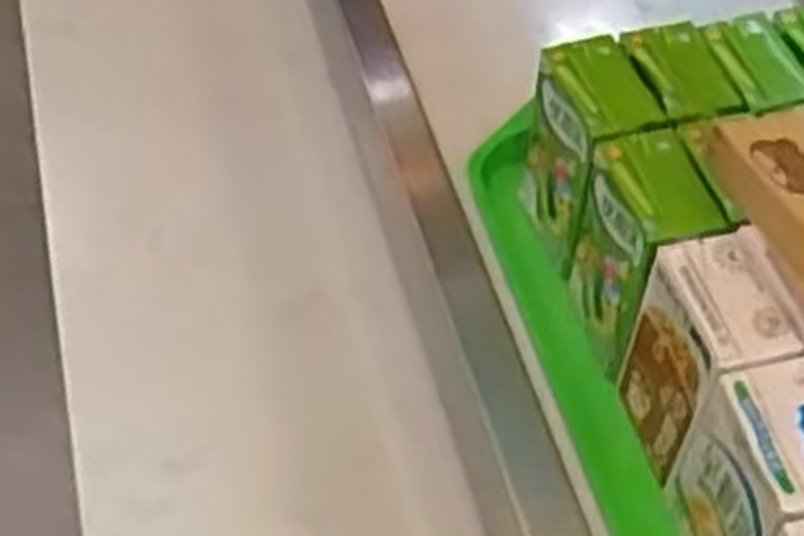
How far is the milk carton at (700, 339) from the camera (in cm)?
56.0
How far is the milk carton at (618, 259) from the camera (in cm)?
60.4
